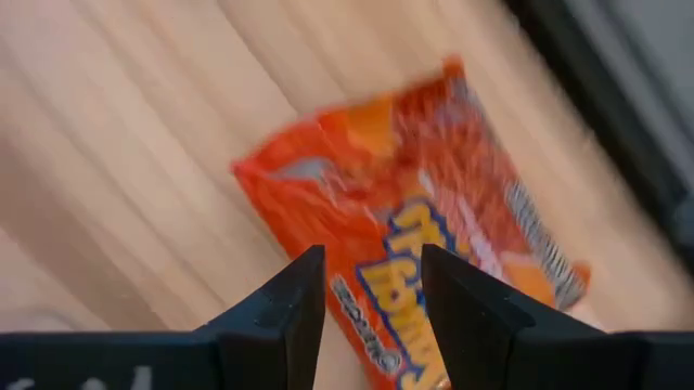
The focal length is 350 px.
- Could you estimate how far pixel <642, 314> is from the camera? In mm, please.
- approx. 226 millimetres
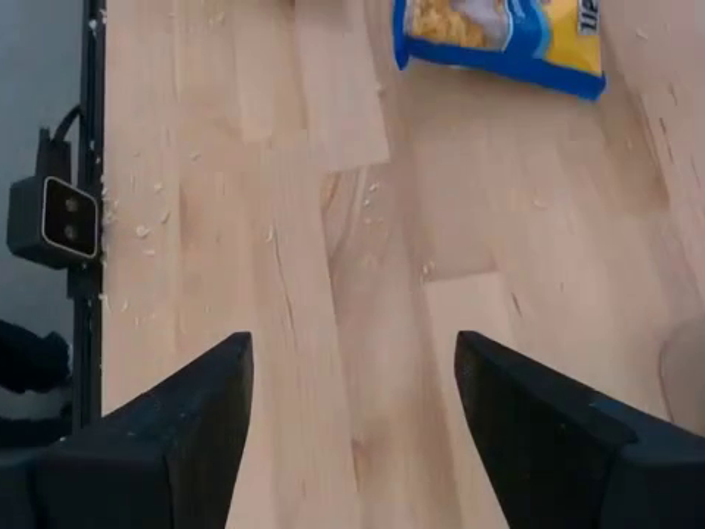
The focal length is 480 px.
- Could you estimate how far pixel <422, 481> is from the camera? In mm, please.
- approx. 246 millimetres
